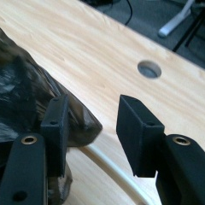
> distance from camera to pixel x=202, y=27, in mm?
1661 mm, roughly.
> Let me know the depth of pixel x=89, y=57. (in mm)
Maybe 380 mm.
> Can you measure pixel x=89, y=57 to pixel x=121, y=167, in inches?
Approximately 8.7 in.
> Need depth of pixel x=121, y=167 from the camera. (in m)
Its depth is about 0.274 m.
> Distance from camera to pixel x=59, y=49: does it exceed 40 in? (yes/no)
No.
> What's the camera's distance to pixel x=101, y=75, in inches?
Close to 14.2 in.
